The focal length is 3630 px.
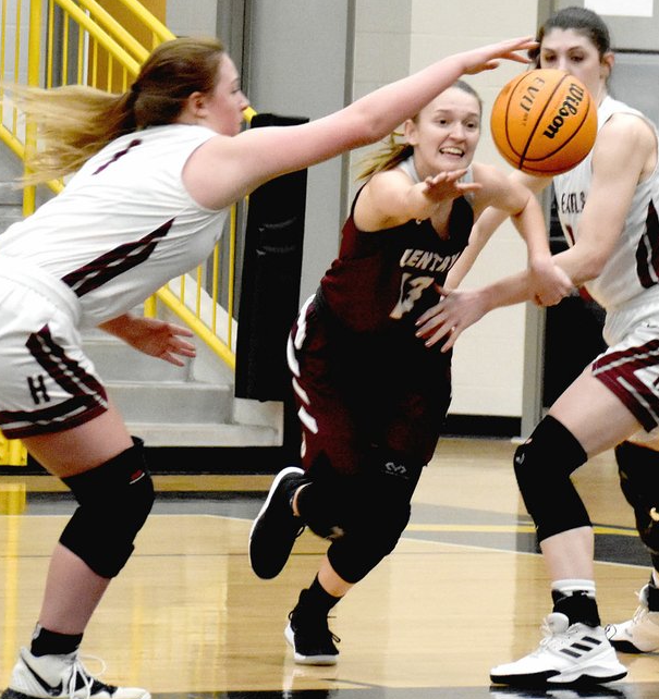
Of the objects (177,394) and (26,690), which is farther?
(177,394)

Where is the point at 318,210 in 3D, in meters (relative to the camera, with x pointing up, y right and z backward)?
(0.90, -0.07, -23.62)

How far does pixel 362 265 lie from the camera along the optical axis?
885cm

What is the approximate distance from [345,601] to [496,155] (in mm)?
11542

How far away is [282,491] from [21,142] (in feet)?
36.7

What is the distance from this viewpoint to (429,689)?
332 inches

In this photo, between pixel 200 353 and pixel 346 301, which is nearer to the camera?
pixel 346 301

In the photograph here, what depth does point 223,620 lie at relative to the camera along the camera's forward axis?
33.3 ft

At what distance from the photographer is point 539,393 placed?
74.9 feet

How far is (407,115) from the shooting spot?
23.5 feet

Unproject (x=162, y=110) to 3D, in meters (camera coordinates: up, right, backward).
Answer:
(0.50, -0.35, -7.60)

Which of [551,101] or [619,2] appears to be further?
[619,2]

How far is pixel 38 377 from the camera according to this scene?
7.09m

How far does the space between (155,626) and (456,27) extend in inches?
512

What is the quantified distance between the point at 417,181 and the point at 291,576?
128 inches

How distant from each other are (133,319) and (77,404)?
83 cm

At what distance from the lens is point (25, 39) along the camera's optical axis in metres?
23.5

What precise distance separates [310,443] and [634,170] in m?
1.10

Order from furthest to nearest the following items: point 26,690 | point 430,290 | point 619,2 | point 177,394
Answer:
point 619,2 → point 177,394 → point 430,290 → point 26,690

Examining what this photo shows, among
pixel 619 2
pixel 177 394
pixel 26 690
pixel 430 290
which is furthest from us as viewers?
pixel 619 2

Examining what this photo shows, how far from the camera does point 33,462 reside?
56.5 feet

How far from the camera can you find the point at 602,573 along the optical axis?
12.6 metres

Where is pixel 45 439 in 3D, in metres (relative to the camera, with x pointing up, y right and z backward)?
(-0.18, -0.56, -7.22)
